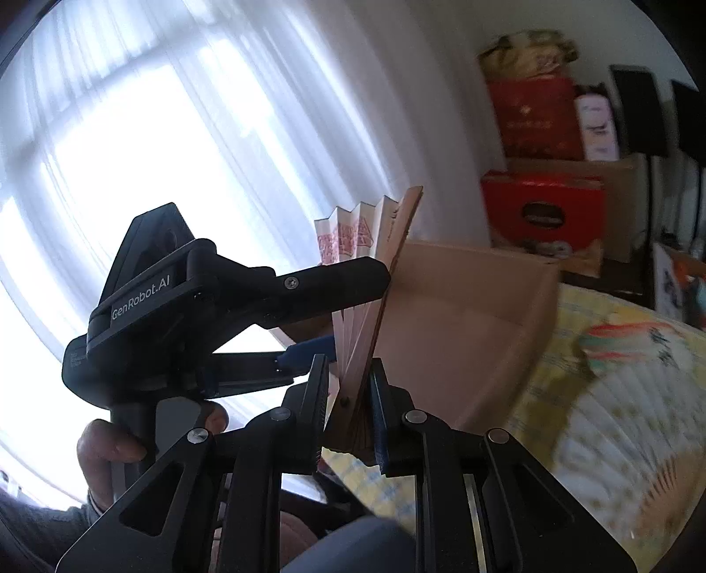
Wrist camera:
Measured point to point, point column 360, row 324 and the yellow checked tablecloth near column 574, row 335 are 0.32 m apart.
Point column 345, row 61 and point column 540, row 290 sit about 0.41 m from each other.
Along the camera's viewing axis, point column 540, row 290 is 0.21 m out.
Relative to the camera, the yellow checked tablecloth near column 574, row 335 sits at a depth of 0.26 m.
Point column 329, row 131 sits 0.38 m from the camera.
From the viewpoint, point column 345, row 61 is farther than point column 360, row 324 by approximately 0.18 m.
